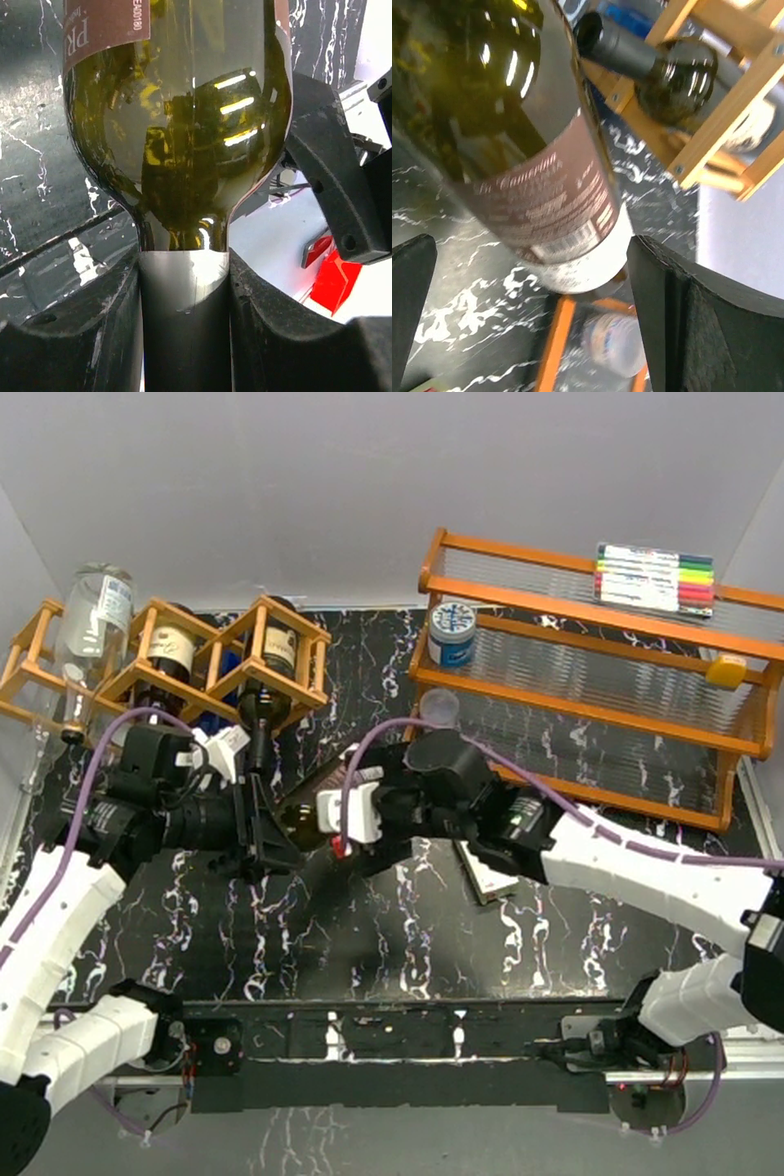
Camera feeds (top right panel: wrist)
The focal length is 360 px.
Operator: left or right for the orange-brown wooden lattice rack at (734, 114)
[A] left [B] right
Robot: [B] right
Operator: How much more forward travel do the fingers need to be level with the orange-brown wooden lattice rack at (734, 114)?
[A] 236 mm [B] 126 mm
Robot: [B] 126 mm
